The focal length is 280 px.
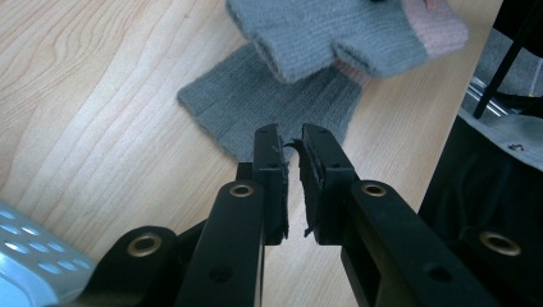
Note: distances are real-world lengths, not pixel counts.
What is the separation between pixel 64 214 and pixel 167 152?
0.220 feet

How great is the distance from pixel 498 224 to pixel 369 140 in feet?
0.422

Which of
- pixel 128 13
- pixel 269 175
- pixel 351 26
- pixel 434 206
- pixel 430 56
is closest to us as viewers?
pixel 269 175

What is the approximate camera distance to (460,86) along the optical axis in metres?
0.256

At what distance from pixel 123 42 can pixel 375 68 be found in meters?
0.175

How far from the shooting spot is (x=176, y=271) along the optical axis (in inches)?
2.49

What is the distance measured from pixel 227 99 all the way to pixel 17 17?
153 millimetres

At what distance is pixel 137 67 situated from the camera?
0.197 m

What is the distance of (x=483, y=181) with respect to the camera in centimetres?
24.6

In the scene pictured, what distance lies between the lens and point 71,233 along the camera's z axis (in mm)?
159

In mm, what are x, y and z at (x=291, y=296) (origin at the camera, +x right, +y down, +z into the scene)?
(12, 90, 175)

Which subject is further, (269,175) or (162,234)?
(269,175)

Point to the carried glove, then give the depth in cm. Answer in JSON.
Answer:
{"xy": [320, 32], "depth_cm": 13.2}

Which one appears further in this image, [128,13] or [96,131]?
[128,13]

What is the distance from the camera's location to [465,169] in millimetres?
253

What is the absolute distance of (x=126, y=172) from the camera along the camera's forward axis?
17.5 centimetres

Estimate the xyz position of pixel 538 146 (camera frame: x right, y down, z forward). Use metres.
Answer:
(0.257, -0.007, 0.266)

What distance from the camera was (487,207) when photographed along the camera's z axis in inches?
9.14
